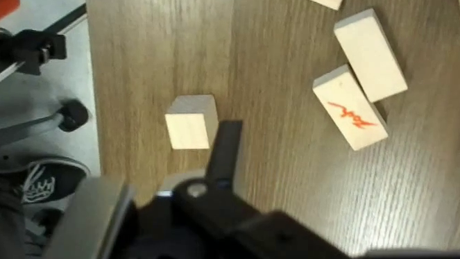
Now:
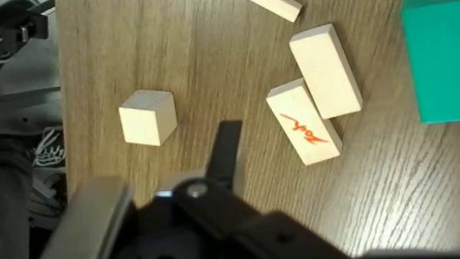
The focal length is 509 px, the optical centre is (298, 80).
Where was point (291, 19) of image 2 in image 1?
[335, 7]
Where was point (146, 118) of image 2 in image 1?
[193, 121]
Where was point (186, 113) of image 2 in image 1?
[228, 114]
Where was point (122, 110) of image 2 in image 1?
[168, 117]
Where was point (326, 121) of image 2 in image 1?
[372, 105]
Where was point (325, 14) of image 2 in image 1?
[365, 0]
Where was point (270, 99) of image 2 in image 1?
[317, 89]
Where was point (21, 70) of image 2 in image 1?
out of view
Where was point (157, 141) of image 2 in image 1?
[205, 143]
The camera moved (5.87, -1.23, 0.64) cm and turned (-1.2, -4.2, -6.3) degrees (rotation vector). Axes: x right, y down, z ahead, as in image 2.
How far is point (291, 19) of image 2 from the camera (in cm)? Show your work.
Match in image 1: (335, 7)
Lens distortion: small
Corrected for the turn = (335, 7) rotated by (1.2, 4.2, 6.3) degrees = (381, 2)
Shift in x = 381 - 291 = 90 px
Pixels from centre = 381 - 298 = 83 px
Depth = (focal length * move right - pixels from centre * move ahead) / shift = (509 * 5.87 - 83 * 0.64) / 90 = (2987.83 - 53.12) / 90 = 2934.71 / 90 = 32.6 cm
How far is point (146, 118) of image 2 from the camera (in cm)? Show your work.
Match in image 1: (193, 121)
Lens distortion: small
Corrected for the turn = (193, 121) rotated by (1.2, 4.2, 6.3) degrees = (228, 100)
Shift in x = 228 - 146 = 82 px
Pixels from centre = 228 - 298 = -70 px
Depth = (focal length * move right - pixels from centre * move ahead) / shift = (509 * 5.87 - (-70) * 0.64) / 82 = (2987.83 - (-44.8)) / 82 = 3032.63 / 82 = 37.0 cm
